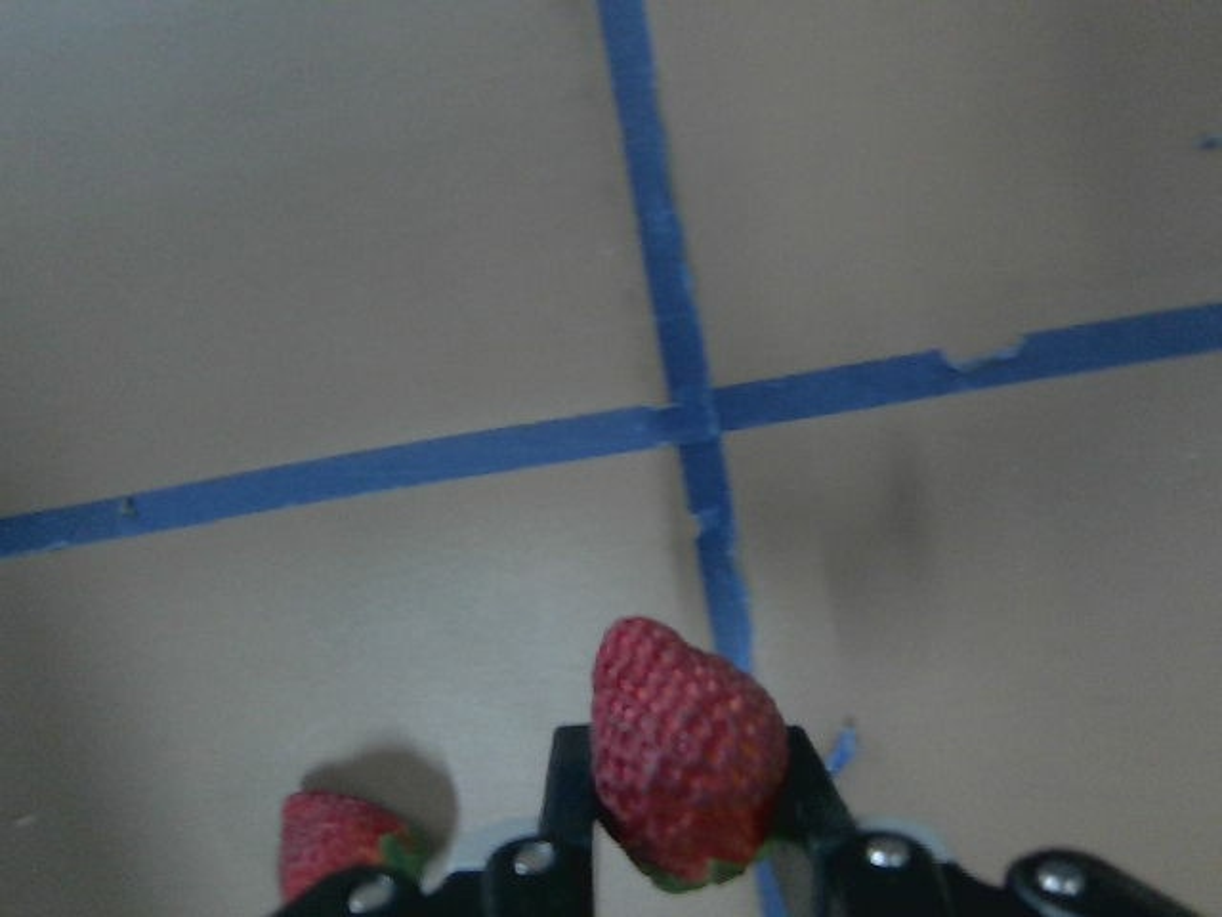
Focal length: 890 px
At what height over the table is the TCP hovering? 4.4 cm
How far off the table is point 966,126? 0.0 cm
